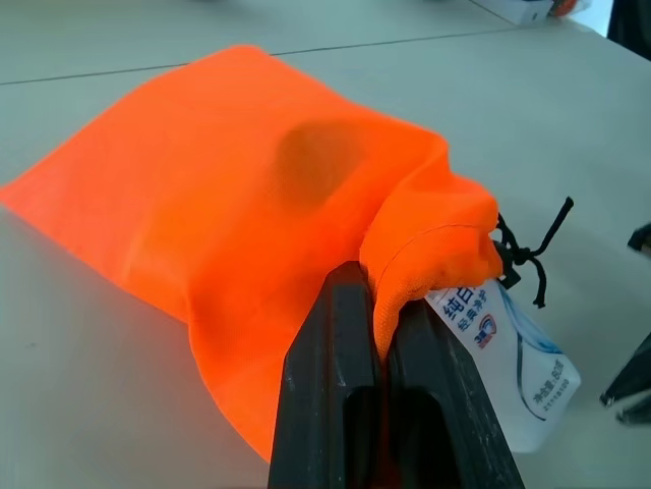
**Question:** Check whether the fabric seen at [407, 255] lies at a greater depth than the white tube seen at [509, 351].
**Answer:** nope

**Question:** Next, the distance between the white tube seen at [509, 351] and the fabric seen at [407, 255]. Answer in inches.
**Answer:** 2.5 inches

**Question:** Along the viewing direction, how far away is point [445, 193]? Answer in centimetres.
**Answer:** 9.8 centimetres

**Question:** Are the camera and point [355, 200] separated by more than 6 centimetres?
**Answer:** yep

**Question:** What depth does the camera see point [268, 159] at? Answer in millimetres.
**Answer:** 112 millimetres

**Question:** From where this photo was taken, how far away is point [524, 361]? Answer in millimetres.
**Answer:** 119 millimetres

